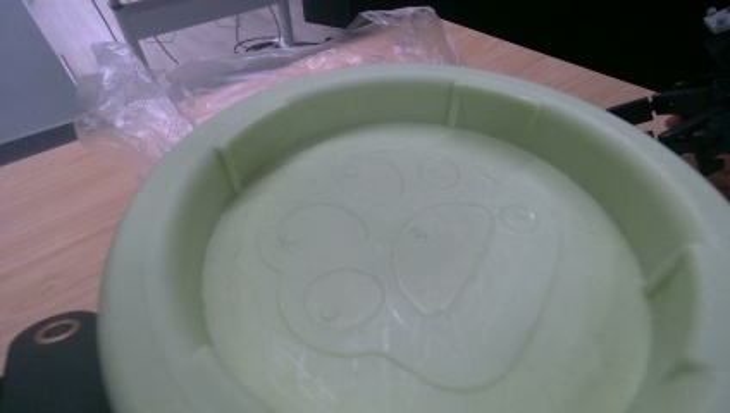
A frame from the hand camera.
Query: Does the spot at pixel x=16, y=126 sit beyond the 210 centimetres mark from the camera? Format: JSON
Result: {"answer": false}
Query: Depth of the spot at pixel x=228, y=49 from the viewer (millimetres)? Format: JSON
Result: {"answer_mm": 2099}
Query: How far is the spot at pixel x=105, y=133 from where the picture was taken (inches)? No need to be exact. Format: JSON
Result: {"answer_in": 9}
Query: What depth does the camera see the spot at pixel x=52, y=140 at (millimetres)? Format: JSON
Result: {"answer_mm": 1489}
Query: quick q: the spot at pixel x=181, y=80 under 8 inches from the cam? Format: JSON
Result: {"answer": false}
